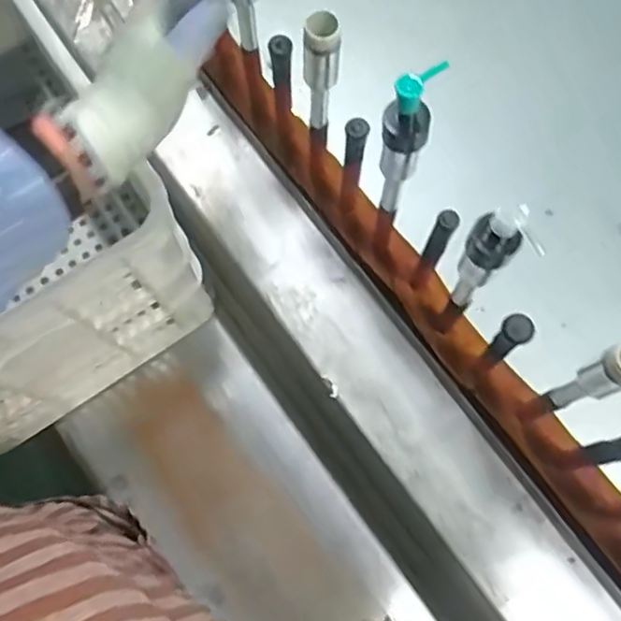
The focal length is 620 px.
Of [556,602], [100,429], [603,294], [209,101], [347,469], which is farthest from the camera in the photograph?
[347,469]

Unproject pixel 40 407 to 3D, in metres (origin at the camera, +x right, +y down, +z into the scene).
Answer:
(-0.317, 0.114, 0.728)

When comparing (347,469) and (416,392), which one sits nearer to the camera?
(416,392)

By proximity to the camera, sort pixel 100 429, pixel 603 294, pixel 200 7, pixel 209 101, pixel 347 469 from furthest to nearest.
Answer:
pixel 347 469 > pixel 100 429 > pixel 209 101 > pixel 603 294 > pixel 200 7

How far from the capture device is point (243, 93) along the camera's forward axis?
2.208 ft

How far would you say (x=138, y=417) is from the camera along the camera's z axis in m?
0.779

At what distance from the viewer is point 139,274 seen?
22.62 inches

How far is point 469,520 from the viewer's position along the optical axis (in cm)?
56.3

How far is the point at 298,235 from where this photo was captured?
0.640 metres

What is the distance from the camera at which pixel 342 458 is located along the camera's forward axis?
2.916ft

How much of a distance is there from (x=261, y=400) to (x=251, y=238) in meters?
0.233

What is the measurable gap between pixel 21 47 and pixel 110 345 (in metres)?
0.512

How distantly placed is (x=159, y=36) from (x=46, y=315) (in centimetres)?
24.4

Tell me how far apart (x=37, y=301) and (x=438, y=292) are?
34.9 centimetres

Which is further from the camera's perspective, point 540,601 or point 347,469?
point 347,469

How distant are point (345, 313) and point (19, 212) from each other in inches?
12.59

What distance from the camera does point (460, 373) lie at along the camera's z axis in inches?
22.85

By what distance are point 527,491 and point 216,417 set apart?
0.383m

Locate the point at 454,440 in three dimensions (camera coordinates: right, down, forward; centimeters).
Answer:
(13.7, 12.3, 58.7)

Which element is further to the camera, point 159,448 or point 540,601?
point 159,448

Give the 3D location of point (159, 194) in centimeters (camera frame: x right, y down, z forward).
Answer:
(-12.9, -9.8, 52.7)

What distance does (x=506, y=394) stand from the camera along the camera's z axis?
1.812 ft

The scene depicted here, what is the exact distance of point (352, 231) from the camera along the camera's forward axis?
0.620m
